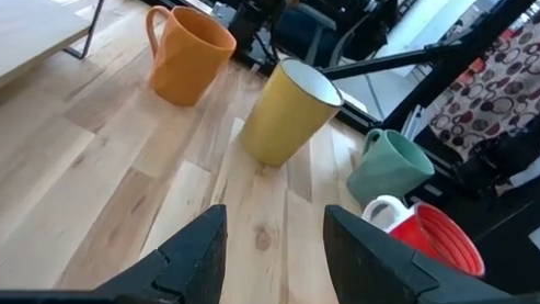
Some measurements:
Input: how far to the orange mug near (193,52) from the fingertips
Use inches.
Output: About 13.5 in.
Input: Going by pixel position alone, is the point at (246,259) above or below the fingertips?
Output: The point at (246,259) appears below the fingertips in the picture.
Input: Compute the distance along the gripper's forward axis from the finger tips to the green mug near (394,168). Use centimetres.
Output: 35.9 cm from the fingertips.
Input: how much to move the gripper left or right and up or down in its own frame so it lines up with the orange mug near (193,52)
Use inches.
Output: Move the gripper 2.9 in to the left and 1.3 in up.
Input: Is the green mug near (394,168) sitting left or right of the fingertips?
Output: Easy: right.
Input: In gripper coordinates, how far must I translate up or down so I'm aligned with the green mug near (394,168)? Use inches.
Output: In gripper coordinates, the vertical correction needed to align with the green mug near (394,168) is 4.8 in down.
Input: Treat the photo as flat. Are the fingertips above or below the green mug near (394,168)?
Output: The fingertips appear below the green mug near (394,168) in the photo.
